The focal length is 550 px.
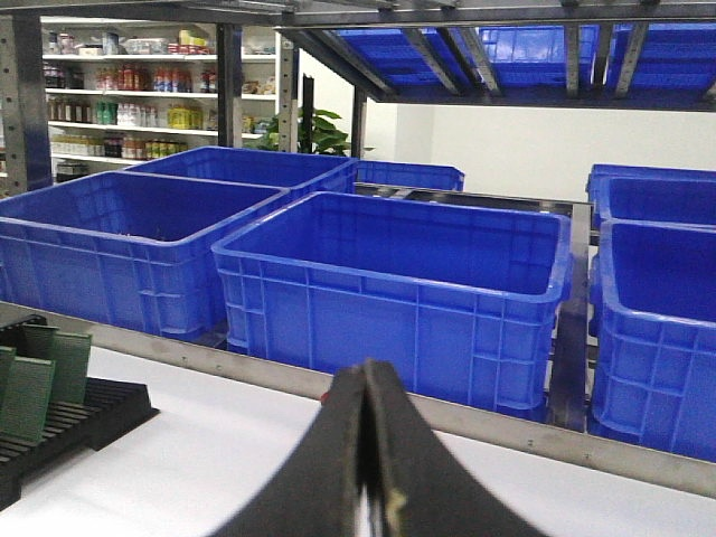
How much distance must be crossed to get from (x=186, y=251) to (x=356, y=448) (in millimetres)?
696

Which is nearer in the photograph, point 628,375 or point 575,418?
point 628,375

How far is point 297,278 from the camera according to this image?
66.6 centimetres

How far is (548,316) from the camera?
0.579m

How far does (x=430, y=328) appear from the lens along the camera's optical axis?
2.039 ft

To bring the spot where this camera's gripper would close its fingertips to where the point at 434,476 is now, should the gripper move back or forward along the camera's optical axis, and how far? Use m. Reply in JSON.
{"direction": "back", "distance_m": 0.043}

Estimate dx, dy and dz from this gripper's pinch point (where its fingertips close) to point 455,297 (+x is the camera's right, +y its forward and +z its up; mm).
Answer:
(107, 479, -13)

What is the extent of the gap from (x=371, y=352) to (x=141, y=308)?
0.349 meters

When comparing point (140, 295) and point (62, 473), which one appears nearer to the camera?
point (62, 473)

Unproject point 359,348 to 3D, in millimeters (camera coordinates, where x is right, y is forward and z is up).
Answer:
(6, 671, -113)

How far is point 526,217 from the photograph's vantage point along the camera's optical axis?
842mm

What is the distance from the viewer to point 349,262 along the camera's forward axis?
3.177ft

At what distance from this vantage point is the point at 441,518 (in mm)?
64

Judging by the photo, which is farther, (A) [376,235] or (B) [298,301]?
(A) [376,235]

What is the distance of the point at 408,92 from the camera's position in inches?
96.02

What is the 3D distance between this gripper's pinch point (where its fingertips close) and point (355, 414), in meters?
0.026

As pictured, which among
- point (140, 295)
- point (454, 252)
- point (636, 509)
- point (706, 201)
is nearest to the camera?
point (636, 509)

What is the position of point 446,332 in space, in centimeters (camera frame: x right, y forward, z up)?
(10.3, 61.6, -8.6)

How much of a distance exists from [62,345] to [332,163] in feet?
2.452

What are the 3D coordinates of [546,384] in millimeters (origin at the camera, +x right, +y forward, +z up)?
(234, 675, -156)

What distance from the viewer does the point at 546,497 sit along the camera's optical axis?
21.04 inches

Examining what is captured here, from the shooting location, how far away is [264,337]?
0.720 meters

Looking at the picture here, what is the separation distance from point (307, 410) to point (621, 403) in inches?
13.78

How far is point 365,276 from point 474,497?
22.07 inches

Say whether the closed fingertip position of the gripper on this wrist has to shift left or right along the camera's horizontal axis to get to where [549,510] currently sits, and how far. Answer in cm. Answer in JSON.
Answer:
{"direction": "right", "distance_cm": 17.8}

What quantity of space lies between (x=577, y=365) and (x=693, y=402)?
0.184 meters

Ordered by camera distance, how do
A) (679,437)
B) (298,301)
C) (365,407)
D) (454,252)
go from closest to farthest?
(365,407) < (679,437) < (298,301) < (454,252)
